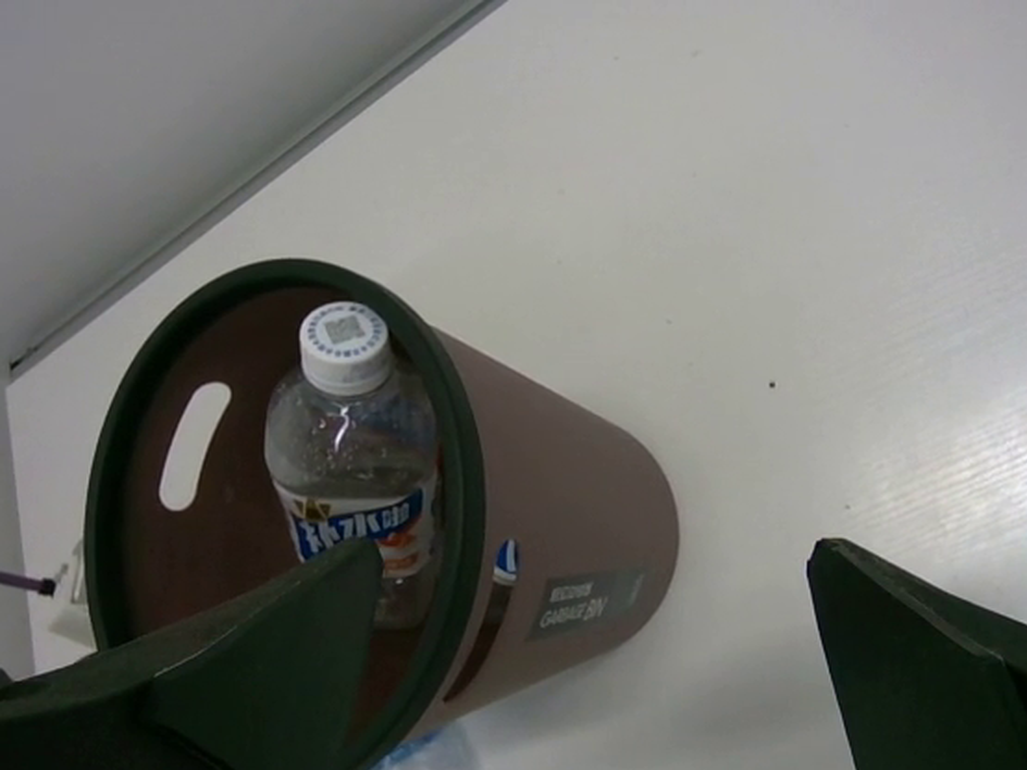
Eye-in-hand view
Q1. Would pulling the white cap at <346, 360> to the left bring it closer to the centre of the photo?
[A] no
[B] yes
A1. A

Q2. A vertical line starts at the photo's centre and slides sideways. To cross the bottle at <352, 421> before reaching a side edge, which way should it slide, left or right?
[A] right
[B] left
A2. B

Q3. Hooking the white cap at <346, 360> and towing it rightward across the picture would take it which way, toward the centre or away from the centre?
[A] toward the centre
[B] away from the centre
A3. A

